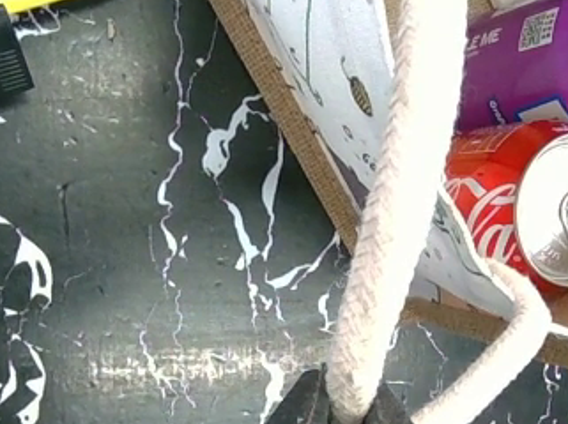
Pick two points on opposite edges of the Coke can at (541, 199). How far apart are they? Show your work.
Actual span: about 6.0 cm
Opposite edges: (532, 122), (553, 292)
Span in pixels = sqrt((553 - 532)^2 + (292 - 122)^2) = 171 px
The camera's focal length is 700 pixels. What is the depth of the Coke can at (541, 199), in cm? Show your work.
Depth = focal length * actual span / span in pixels = 700 * 6.0 / 171 = 24.6 cm
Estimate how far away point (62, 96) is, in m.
0.27
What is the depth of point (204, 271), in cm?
30.4
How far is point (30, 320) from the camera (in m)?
0.28
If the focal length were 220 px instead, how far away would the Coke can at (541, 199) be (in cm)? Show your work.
Depth = focal length * actual span / span in pixels = 220 * 6.0 / 171 = 7.7 cm
